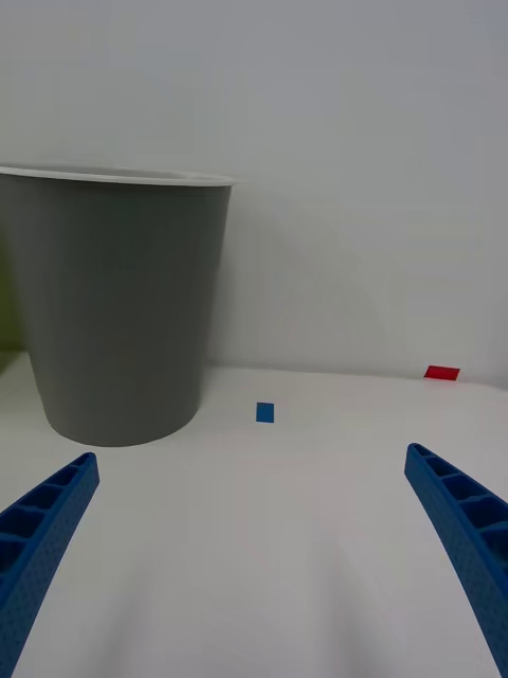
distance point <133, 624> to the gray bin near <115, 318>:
20.0cm
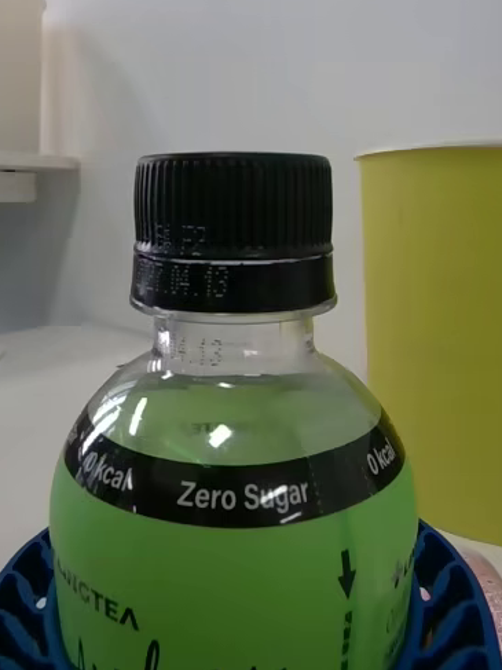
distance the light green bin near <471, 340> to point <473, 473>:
8.3cm
